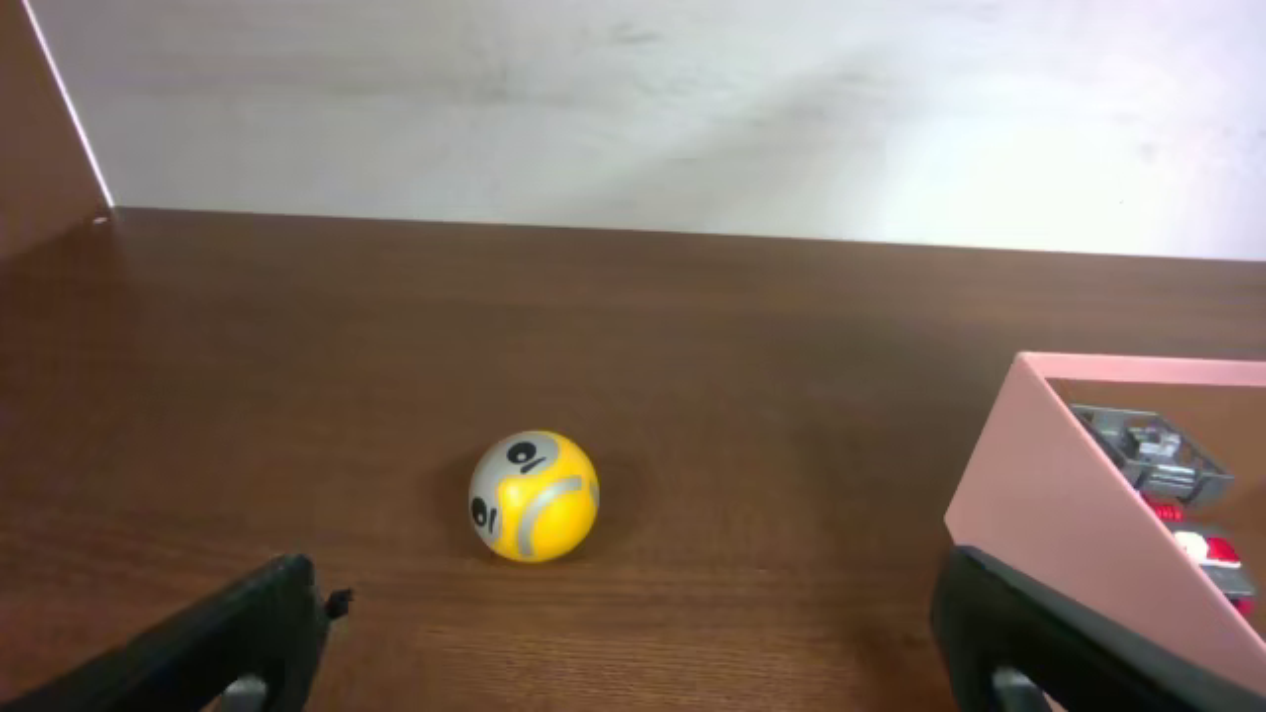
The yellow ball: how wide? 57 millimeters
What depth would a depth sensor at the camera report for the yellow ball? 274 millimeters
